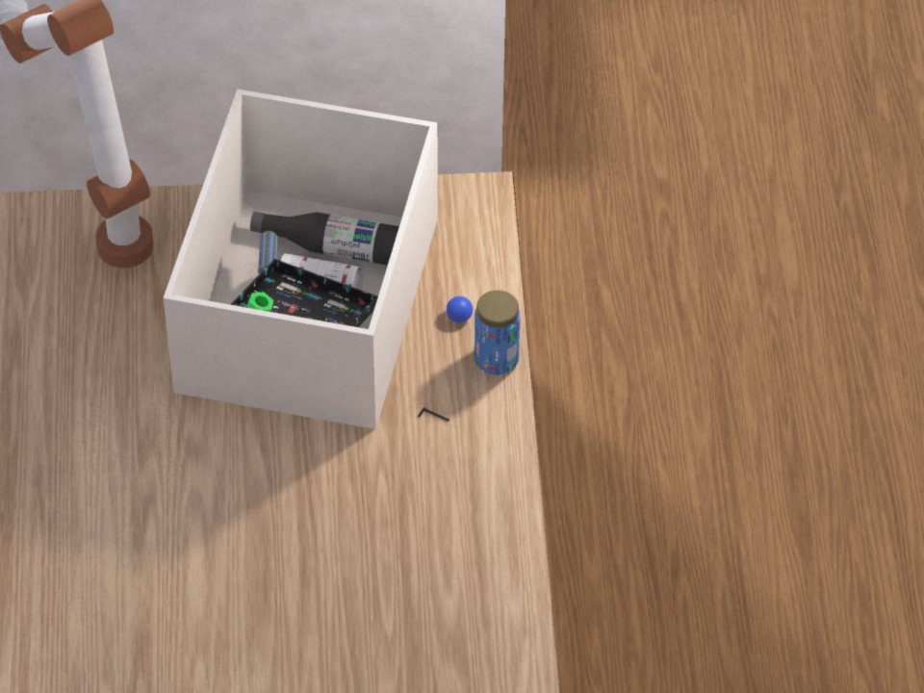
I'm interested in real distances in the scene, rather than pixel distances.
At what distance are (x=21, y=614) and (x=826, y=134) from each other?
228.2cm

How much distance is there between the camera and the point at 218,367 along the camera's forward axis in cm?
458.5

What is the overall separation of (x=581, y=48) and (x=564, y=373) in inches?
31.25

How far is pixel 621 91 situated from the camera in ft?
20.34

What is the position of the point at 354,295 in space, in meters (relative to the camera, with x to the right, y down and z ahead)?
(-0.155, -0.074, 4.666)

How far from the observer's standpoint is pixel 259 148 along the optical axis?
15.764 feet

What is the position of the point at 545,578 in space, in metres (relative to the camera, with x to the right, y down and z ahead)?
(0.115, 0.322, 4.466)

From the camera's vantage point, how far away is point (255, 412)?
4.64 meters

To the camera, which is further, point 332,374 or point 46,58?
point 46,58

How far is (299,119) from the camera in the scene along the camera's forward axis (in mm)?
4733

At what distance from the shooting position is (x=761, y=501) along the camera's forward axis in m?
5.62

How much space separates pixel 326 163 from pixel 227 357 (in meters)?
0.39

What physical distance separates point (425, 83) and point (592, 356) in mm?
774

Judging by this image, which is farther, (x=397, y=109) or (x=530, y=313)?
(x=530, y=313)

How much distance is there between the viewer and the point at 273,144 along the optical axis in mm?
4791

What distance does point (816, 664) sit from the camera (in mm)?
5416

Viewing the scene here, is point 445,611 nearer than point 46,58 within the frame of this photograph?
Yes

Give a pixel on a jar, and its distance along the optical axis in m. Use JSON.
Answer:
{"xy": [497, 332], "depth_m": 4.594}

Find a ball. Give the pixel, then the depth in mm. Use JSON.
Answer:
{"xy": [459, 309], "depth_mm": 4709}
